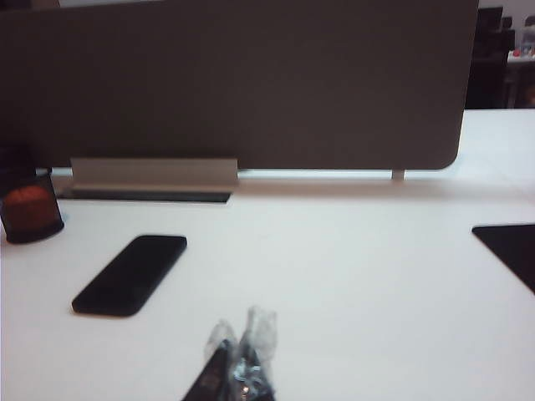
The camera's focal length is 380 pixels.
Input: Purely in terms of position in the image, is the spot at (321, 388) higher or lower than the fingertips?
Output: lower
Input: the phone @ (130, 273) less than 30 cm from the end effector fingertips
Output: nope
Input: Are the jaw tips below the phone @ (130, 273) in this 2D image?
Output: yep
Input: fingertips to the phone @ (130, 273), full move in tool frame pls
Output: left 17.8 cm, down 25.5 cm, forward 30.1 cm
